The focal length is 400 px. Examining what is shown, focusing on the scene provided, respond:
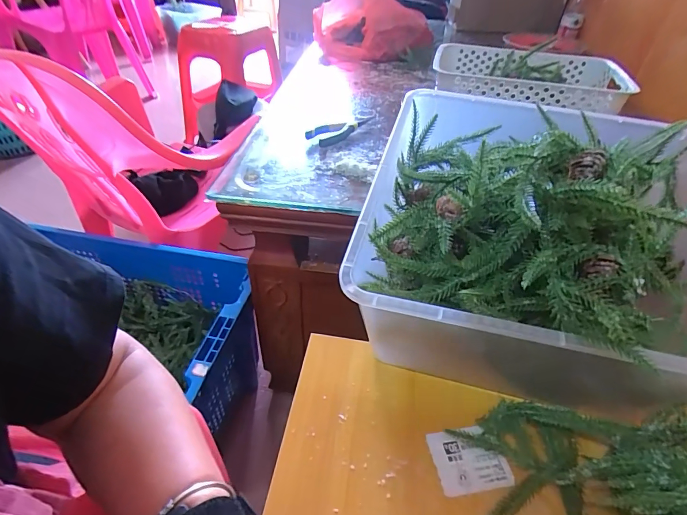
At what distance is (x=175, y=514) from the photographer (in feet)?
0.727

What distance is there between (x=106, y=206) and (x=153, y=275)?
0.184 m

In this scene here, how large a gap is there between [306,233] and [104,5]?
7.792ft

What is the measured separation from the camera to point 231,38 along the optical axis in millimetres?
1529

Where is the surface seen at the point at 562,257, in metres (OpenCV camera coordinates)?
(0.154, 0.000, 0.278)

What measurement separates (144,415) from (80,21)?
8.273 feet

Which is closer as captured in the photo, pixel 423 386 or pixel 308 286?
pixel 423 386

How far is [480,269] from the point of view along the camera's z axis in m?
0.294

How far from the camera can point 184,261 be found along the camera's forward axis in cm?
82.3

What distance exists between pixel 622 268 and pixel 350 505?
0.255m

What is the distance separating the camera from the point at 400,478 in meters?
0.309

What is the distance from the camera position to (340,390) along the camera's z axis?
363mm

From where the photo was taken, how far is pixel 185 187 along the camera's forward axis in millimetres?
996

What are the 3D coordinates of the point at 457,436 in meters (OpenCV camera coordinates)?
(0.095, 0.148, 0.327)

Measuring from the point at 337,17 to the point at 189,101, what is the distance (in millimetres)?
848

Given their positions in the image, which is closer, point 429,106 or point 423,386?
point 423,386

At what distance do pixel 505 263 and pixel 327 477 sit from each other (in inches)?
8.40

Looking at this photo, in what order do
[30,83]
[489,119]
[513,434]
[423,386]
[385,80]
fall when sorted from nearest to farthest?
[513,434] < [423,386] < [489,119] < [30,83] < [385,80]

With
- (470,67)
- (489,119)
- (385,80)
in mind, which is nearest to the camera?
(489,119)

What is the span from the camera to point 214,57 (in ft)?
5.207

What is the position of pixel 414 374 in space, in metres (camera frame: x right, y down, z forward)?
(0.068, 0.112, 0.379)

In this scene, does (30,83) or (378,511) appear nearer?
(378,511)

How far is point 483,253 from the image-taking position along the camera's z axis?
0.297 meters
